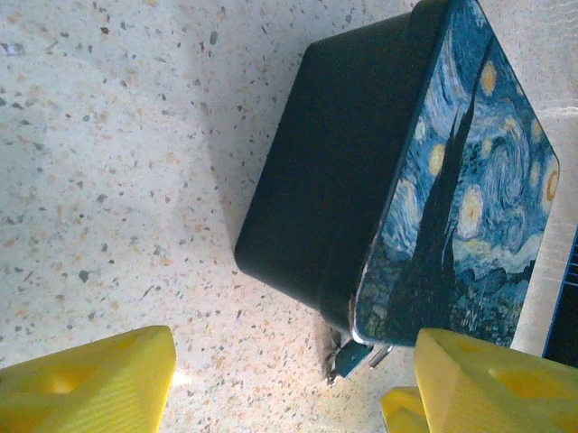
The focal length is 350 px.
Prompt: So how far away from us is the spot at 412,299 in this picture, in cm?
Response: 12.9 cm

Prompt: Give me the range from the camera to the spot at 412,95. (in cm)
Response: 11.5 cm

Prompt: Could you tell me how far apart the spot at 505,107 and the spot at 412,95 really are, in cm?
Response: 6.9 cm

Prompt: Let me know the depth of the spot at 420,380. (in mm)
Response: 90 mm

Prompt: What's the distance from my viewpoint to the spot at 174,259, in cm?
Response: 14.7 cm

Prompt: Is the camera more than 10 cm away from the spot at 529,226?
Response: yes

